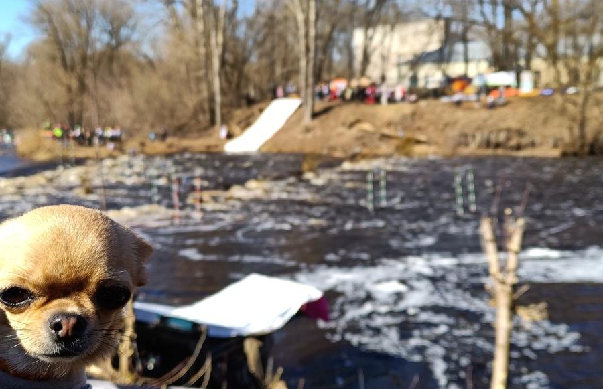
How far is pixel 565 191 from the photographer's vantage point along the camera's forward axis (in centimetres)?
2178

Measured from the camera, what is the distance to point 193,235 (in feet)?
54.5

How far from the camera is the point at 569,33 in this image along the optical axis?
3608cm

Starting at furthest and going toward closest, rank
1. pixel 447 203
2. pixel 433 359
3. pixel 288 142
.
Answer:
1. pixel 288 142
2. pixel 447 203
3. pixel 433 359

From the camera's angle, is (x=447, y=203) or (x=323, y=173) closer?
(x=447, y=203)

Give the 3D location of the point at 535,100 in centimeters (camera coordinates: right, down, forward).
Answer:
(1476, -594, 3779)

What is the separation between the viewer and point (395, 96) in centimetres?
4464

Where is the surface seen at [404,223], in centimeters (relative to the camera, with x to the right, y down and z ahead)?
(305, 86, 1765)

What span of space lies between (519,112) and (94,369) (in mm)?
35273

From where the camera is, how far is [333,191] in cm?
2373

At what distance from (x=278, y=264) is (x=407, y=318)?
13.4 ft

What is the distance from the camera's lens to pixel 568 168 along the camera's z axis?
1098 inches

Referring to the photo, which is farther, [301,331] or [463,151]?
[463,151]

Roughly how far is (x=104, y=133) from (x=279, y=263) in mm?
32263

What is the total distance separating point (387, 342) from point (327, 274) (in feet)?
11.7

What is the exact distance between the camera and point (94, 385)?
16.2 ft

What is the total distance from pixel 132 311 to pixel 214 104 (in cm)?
4319

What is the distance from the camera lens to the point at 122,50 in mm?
57059

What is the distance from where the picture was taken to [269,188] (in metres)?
24.5

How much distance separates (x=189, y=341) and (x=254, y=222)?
1168 cm

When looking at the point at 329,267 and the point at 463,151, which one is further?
the point at 463,151

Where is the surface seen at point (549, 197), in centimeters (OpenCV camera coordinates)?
(872, 10, 2093)

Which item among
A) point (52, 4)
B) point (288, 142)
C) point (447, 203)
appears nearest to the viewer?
point (447, 203)
